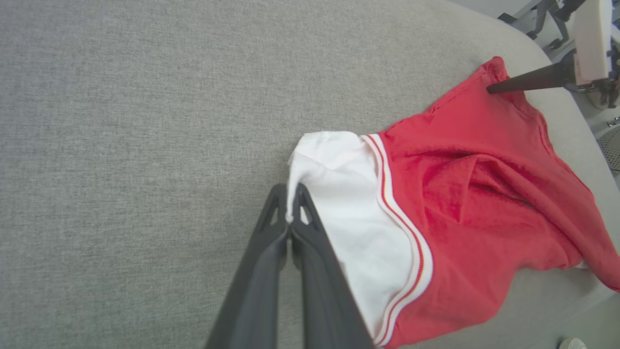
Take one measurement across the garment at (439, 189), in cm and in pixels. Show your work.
Actual size: about 16.6 cm
Opposite edges: (410, 117), (491, 316)
Apparent size = sqrt((491 - 410)^2 + (316 - 117)^2) = 215 px
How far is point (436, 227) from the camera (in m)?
0.206
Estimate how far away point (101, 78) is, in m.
0.162
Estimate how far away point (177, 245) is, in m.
0.151
